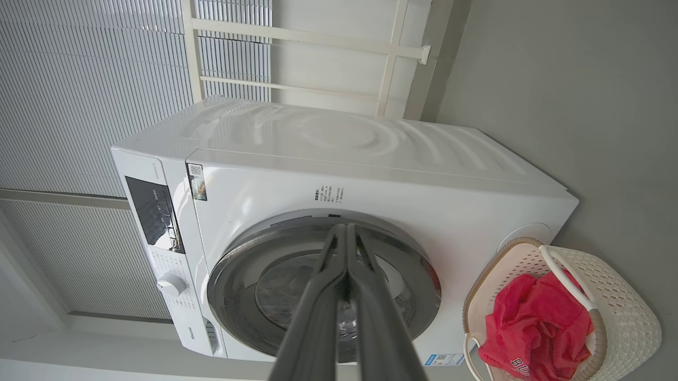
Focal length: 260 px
Question: The spot at pixel (x=168, y=212) is how far from the camera?
a: 1298 mm
b: 2166 mm
c: 466 mm
d: 777 mm
Answer: c

Question: Please determine how far apart the spot at pixel (x=428, y=294) and the spot at pixel (x=310, y=177) are.
a: 209 mm
b: 312 mm
Answer: b

Question: Measure the spot at pixel (x=545, y=208) to the spot at pixel (x=619, y=238), straight line.
a: 108 mm
b: 158 mm
Answer: a

Question: I want to know how far the spot at pixel (x=168, y=212) is from the spot at pixel (x=330, y=196).
a: 174 mm
b: 501 mm
c: 849 mm
d: 296 mm
Answer: d

Question: For this image, determine the depth of the spot at pixel (x=330, y=196).
a: 267 mm
b: 446 mm
Answer: b

